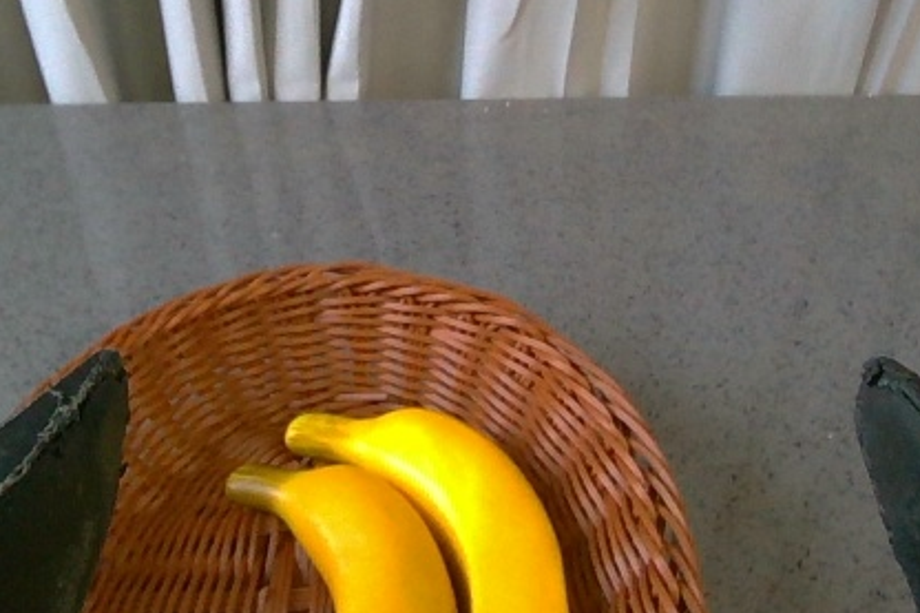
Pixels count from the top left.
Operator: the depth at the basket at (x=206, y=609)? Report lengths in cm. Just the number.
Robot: 31.5
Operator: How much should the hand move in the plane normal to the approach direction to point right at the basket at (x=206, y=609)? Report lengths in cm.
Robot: 8.5 to the left / 22.1 down
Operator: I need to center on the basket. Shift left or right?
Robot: left
